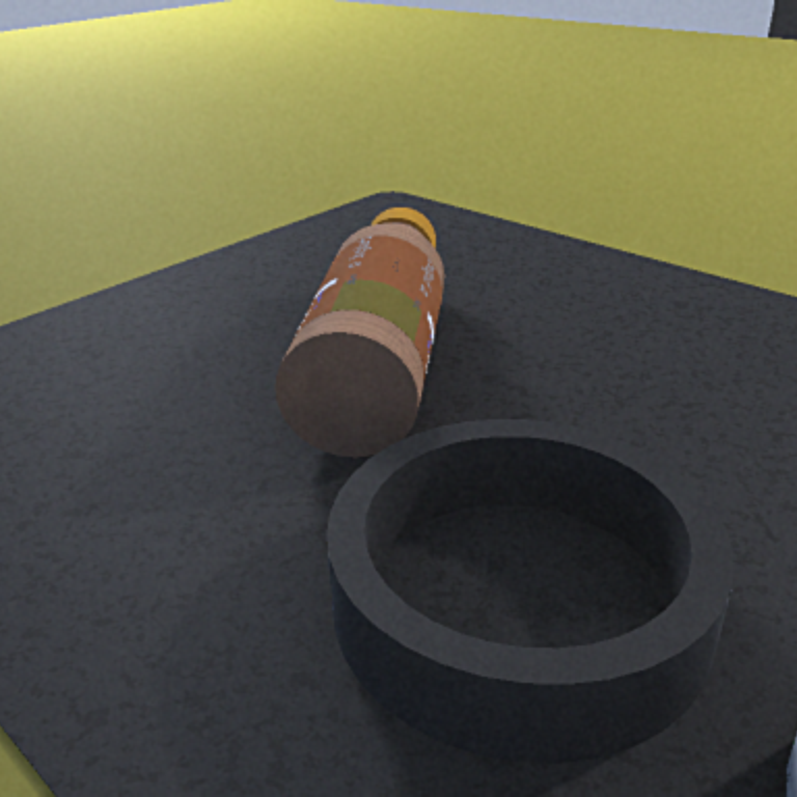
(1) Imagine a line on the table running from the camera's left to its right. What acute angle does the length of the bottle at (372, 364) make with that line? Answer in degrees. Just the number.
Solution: 82
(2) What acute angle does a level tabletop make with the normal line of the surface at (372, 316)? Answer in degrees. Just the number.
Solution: 72
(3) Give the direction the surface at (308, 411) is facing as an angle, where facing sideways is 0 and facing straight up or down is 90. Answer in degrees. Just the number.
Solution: 0
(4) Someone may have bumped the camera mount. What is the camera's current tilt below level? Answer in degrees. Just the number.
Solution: 31
